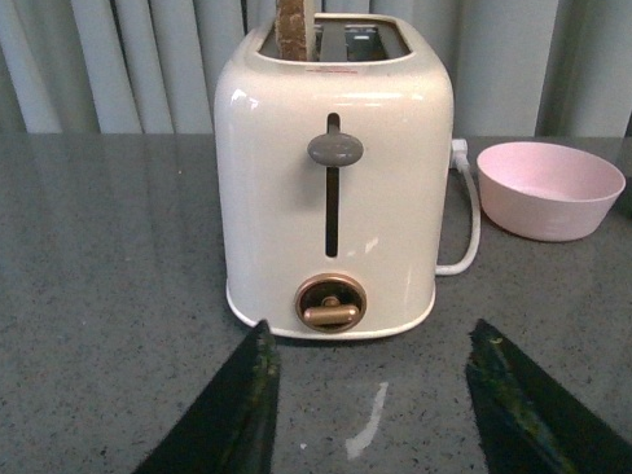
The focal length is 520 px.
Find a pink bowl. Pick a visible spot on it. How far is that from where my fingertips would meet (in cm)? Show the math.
Where the fingertips would meet: pixel (360, 327), depth ≈ 10.2 cm
Pink bowl: pixel (532, 198), depth ≈ 38.9 cm
Ahead = object depth − fingertip depth = 38.9 − 10.2 = 28.7 cm
Right of the fingertips ≈ 15.5 cm
Down from the fingertips ≈ -3.6 cm
Distance = √(ahead² + right² + down²) = √(28.7² + 15.5² + (-3.6)²) = 32.8 cm
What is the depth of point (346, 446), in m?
0.253
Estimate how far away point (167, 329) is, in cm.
32.6
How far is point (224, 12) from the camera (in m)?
0.550
